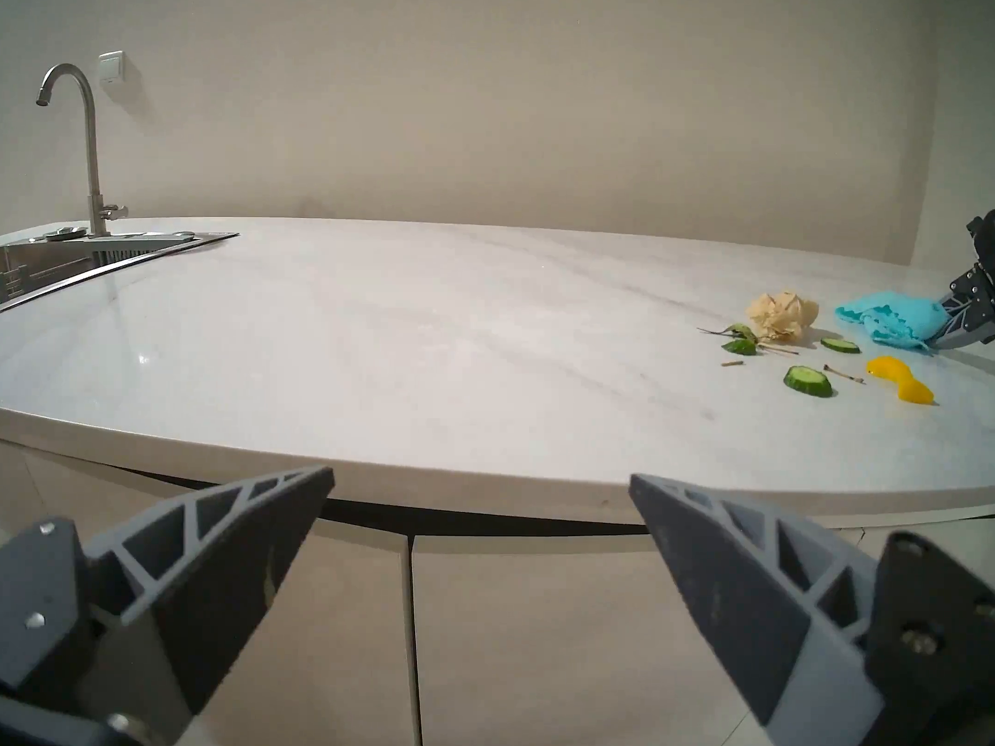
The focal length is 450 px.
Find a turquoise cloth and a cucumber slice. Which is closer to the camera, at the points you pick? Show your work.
Turquoise cloth: pixel (902, 321), depth: about 34.4 cm
Cucumber slice: pixel (811, 381), depth: about 25.0 cm
Compare the depths: 25.0 < 34.4
Closer: cucumber slice
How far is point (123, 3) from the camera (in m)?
0.848
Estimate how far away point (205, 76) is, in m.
0.937
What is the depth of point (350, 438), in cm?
19.1
